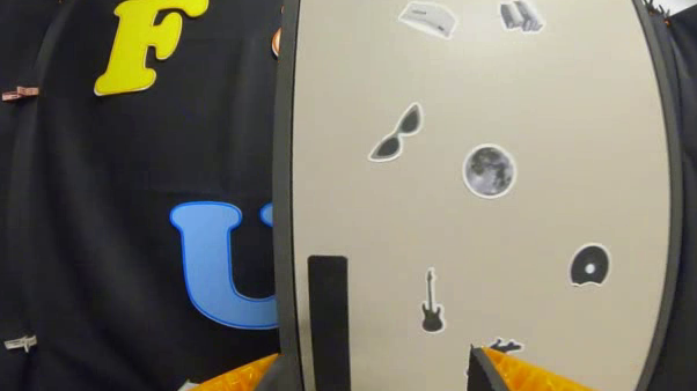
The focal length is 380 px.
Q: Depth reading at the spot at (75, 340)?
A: 71.9 centimetres
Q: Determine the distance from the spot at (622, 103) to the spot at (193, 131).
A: 78.3 centimetres
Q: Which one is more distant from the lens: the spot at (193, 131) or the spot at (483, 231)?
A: the spot at (193, 131)
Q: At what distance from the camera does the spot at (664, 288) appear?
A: 26.4 centimetres
